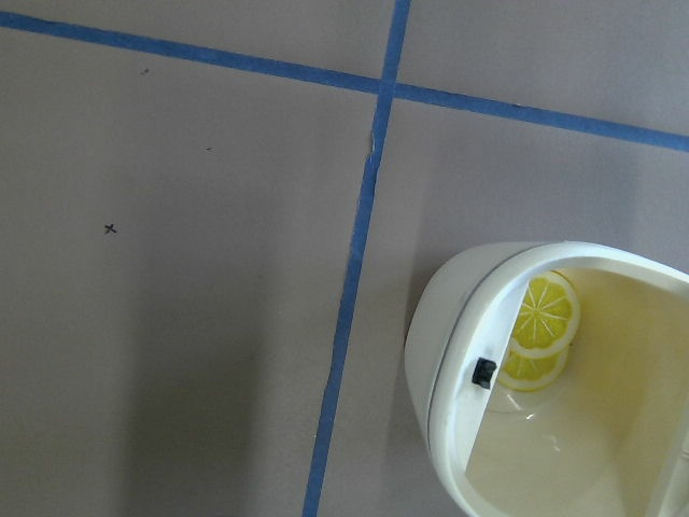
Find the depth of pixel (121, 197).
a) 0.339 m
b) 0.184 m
a
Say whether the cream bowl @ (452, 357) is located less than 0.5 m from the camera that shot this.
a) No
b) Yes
b
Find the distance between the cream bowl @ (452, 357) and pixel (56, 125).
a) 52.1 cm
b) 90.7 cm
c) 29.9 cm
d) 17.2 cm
c
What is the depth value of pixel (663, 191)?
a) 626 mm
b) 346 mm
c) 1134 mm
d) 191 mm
b
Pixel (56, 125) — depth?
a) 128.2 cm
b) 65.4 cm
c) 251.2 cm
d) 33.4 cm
d
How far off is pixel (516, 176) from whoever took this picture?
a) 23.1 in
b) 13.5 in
b
